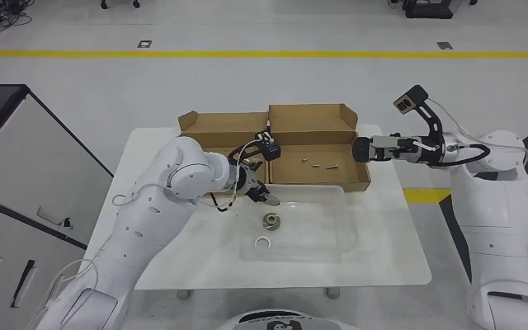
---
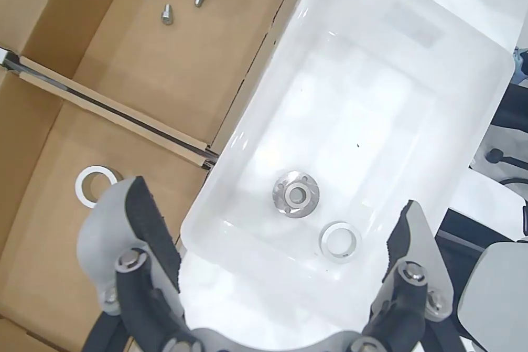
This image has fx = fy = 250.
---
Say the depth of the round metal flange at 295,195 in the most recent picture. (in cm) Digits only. 29.7
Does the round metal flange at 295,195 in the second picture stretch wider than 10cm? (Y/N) N.
